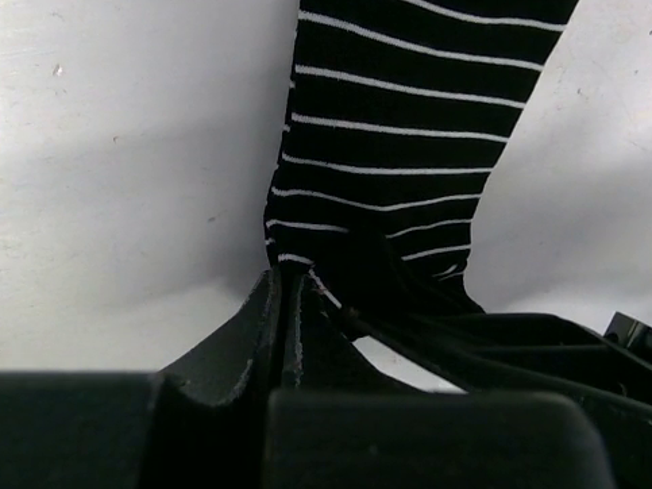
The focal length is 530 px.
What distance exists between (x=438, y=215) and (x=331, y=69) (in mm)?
65

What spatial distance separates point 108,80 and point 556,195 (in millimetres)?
162

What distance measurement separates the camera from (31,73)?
0.357ft

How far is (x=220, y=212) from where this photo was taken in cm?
14.7

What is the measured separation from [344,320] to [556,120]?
0.325 feet

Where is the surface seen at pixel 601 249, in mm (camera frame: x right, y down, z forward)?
(121, 2, 234)

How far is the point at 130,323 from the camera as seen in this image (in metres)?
0.156

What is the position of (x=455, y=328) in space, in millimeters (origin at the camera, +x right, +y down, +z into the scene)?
(37, 24, 155)

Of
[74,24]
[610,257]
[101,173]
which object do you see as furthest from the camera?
[610,257]

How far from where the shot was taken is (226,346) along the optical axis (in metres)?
0.091

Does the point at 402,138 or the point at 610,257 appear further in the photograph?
the point at 610,257

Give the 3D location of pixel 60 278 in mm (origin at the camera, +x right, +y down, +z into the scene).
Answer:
(-71, 9, 139)

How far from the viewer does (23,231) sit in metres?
0.128

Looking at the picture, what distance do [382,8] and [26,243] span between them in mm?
106

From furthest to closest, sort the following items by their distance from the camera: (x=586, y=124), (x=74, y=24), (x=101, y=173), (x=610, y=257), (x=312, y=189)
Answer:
(x=610, y=257)
(x=586, y=124)
(x=312, y=189)
(x=101, y=173)
(x=74, y=24)

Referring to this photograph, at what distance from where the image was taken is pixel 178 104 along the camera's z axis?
0.125 m

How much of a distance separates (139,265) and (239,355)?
7.1 cm

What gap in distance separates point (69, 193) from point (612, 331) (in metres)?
0.169

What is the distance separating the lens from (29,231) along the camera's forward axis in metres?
0.128

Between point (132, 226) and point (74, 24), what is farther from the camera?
point (132, 226)

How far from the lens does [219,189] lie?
14.3 cm

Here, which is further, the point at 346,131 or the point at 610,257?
the point at 610,257

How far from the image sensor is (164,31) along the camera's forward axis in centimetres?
11.4
